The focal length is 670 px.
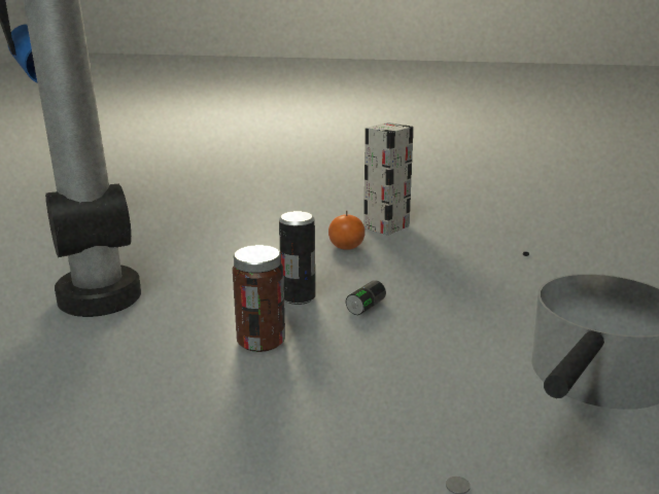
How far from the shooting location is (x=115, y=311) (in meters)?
0.992

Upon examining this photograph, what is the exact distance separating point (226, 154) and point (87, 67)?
0.966 m

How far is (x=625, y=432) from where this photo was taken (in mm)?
729

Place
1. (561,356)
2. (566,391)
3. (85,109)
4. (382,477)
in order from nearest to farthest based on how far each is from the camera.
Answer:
(566,391) → (382,477) → (561,356) → (85,109)

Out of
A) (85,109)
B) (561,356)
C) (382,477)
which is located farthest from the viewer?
(85,109)

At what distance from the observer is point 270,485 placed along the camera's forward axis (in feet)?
2.147

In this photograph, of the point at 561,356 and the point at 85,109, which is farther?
the point at 85,109

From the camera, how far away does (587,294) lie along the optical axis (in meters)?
0.896

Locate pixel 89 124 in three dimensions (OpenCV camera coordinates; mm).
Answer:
(-338, -173, 940)

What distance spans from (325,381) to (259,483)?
19.1 centimetres

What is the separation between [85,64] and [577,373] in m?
0.748

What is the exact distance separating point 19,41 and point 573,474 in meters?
1.054

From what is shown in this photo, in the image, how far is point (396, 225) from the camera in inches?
51.51

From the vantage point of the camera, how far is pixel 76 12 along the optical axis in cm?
91.8

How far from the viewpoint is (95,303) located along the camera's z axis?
0.974 metres

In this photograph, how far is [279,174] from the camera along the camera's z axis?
1.706 meters

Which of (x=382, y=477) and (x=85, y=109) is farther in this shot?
(x=85, y=109)

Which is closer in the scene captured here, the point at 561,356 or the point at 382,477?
the point at 382,477

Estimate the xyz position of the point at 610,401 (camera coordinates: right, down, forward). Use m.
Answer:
(0.319, 0.177, 0.768)

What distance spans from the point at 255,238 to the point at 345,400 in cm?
55.9

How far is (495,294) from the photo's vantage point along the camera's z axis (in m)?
1.049

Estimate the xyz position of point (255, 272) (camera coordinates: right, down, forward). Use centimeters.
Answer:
(-9.3, 3.2, 84.4)

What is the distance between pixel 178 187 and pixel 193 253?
433mm
